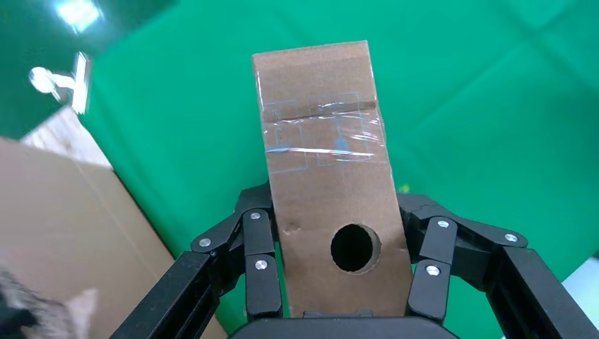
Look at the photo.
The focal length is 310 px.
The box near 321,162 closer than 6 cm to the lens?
no

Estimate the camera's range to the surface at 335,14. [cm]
Depth: 41.3 cm.

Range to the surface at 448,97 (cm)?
It's 41.3 cm away.

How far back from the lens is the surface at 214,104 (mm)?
393 mm, roughly.

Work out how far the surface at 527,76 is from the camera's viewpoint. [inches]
It's about 16.7 in away.

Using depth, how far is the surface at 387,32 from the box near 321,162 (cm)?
I'd say 35.4 cm.

